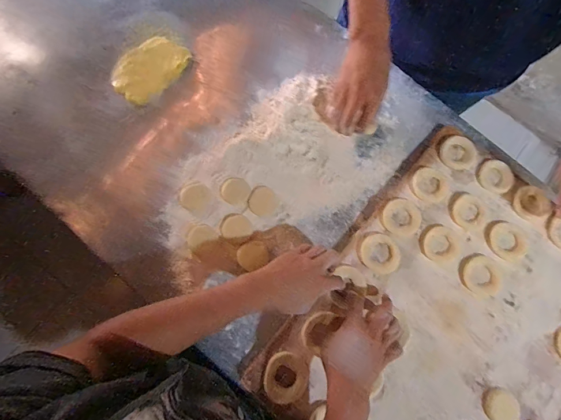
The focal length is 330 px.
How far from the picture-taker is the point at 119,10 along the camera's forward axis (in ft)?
2.12

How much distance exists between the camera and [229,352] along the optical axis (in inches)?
20.65

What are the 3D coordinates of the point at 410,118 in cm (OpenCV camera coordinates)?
(25.4, -18.0, 65.1)

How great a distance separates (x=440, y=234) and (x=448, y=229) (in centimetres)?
1.8

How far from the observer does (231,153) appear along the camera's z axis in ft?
1.93

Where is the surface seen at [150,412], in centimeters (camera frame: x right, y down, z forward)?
(-11.5, 18.0, 29.4)

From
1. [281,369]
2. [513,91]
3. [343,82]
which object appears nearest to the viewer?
[281,369]

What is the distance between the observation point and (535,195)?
0.60 m

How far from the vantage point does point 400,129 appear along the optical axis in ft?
2.12

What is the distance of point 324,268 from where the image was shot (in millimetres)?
490

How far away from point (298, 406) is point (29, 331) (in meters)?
0.41

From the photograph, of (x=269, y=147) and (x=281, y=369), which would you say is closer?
(x=281, y=369)

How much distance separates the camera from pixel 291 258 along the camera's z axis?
0.49 m

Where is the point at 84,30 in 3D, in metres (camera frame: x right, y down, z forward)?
(-0.379, -0.346, 0.641)

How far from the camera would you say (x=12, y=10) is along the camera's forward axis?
2.091 ft

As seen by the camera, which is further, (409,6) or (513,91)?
(513,91)

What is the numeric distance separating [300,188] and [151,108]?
0.32 meters

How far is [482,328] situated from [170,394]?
48.5 centimetres

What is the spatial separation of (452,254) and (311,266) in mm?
265

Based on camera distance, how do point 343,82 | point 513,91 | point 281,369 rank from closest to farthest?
point 281,369 < point 343,82 < point 513,91

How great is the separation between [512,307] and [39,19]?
100.5 cm

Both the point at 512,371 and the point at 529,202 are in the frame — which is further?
the point at 529,202

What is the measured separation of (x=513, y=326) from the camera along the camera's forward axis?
544 mm
